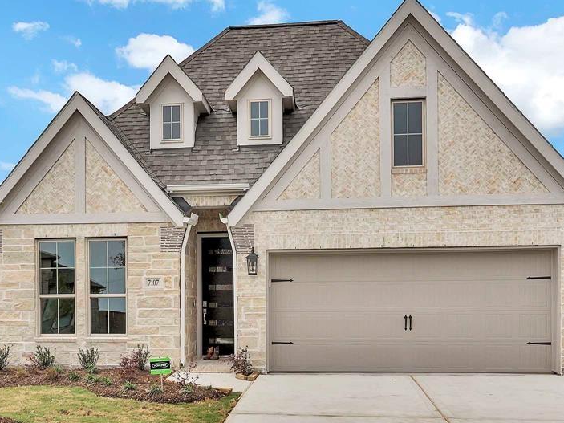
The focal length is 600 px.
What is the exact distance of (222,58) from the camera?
15403 mm

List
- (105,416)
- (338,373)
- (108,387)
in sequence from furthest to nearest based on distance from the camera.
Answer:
(338,373) > (108,387) > (105,416)

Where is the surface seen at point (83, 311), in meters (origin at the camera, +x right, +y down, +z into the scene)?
(-4.00, 2.00, 11.87)

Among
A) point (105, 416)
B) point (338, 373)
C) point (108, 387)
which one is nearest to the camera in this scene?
point (105, 416)

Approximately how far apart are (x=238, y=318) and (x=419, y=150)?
477cm

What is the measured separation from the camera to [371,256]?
39.0ft

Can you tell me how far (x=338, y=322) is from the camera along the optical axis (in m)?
11.9

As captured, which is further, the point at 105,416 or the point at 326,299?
the point at 326,299

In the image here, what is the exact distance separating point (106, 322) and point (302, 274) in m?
4.08

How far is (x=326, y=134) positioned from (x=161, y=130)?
409cm

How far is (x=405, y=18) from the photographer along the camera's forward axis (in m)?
11.4

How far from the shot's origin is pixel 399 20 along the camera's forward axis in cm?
1143

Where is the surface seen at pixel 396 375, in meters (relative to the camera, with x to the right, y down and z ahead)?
(2.18, 3.11, 11.45)

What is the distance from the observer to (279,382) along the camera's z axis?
1065 cm

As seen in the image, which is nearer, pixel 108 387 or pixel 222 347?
pixel 108 387

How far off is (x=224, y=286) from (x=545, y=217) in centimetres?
673

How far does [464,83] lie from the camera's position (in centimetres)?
1148

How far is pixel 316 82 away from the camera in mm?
14369

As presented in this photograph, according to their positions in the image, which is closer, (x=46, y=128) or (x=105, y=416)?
(x=105, y=416)

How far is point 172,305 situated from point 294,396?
132 inches

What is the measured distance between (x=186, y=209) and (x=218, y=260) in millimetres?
1737

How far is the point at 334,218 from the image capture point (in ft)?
37.9

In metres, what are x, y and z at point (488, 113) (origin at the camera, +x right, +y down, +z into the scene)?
(3.92, -1.86, 11.40)
